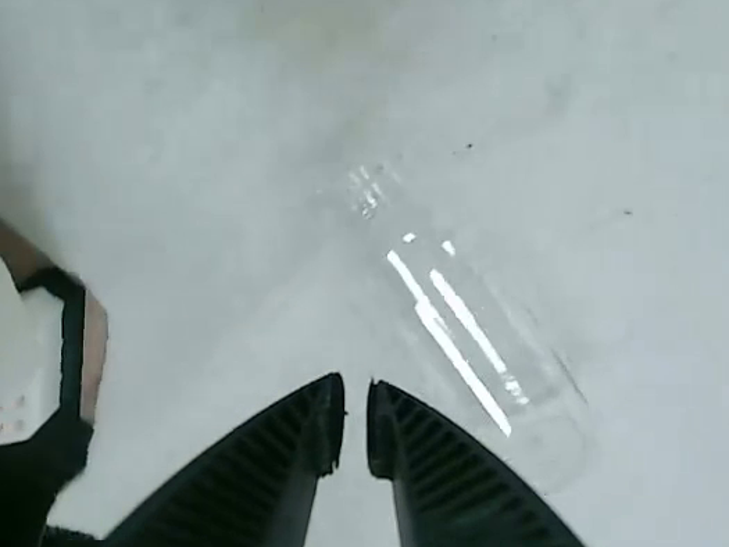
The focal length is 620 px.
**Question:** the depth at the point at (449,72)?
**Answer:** 18.3 centimetres

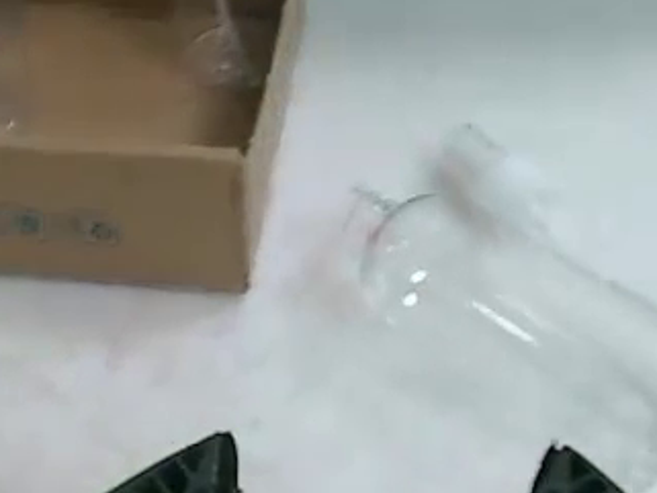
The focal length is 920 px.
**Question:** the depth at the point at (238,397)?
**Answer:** 26.7 centimetres

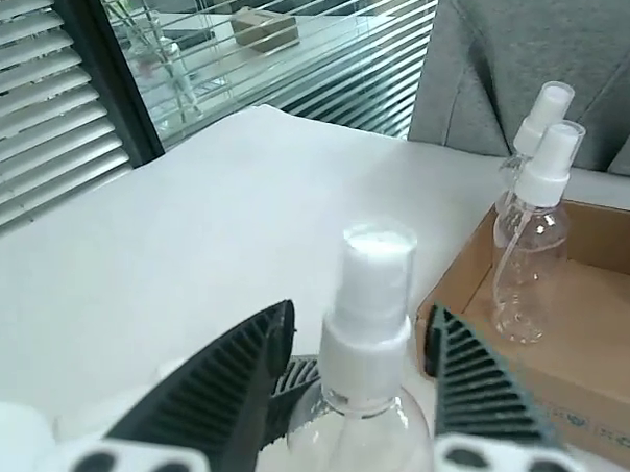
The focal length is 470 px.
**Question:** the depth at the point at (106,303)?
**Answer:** 43.2 centimetres

